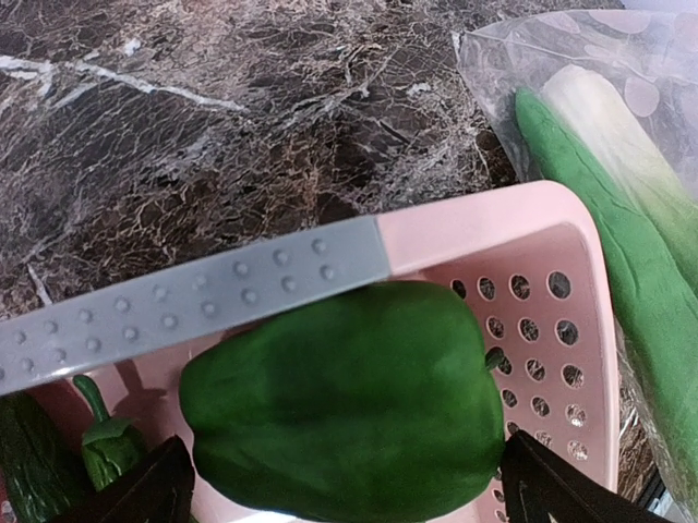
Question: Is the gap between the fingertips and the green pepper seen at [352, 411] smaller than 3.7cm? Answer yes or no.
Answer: yes

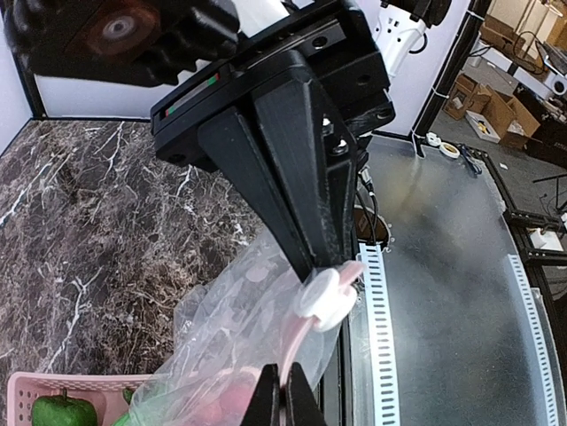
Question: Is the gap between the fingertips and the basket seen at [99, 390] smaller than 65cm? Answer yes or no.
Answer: yes

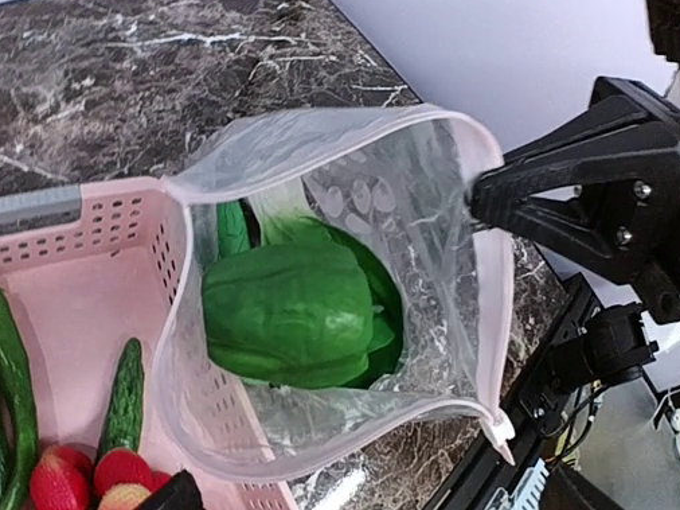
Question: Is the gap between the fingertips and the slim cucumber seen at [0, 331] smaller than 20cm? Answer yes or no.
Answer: no

